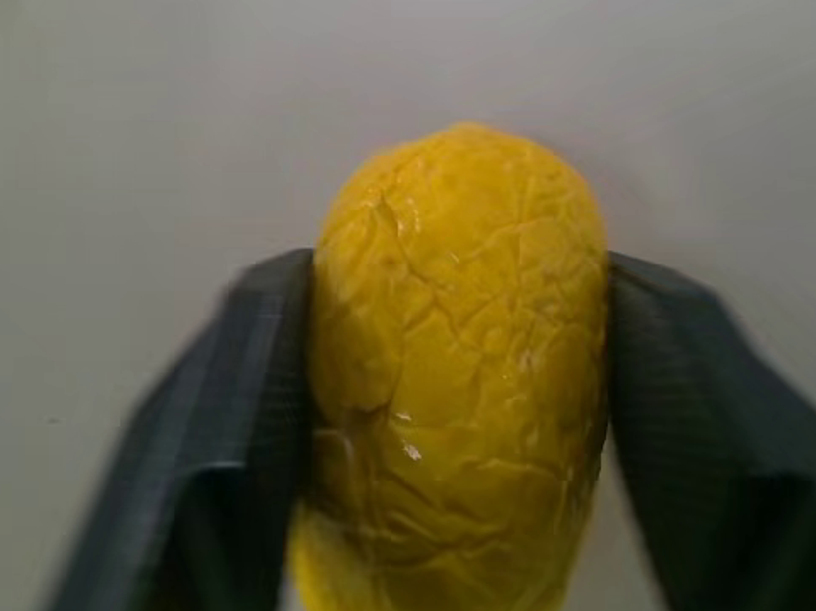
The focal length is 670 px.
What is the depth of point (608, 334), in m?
0.083
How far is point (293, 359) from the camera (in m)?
0.074
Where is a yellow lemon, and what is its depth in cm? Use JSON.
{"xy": [456, 373], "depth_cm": 7.2}
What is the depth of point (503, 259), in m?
0.078
